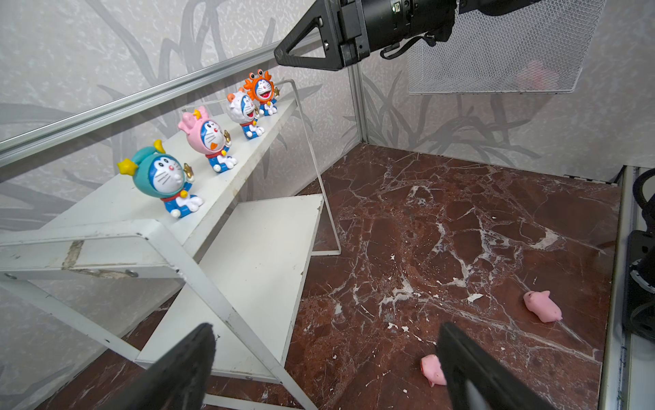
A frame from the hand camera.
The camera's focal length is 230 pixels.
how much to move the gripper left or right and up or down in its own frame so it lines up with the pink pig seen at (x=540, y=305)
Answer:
right by 32.7cm and down by 19.5cm
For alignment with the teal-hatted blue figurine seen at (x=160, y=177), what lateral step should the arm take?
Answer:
left by 10.5cm
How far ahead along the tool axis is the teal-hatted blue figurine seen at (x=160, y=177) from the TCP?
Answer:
about 7.9cm
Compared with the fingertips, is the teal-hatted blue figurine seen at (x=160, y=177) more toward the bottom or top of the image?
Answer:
top
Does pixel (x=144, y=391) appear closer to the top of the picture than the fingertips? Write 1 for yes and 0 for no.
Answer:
0
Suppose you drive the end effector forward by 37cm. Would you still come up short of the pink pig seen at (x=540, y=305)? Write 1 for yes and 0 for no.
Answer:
0
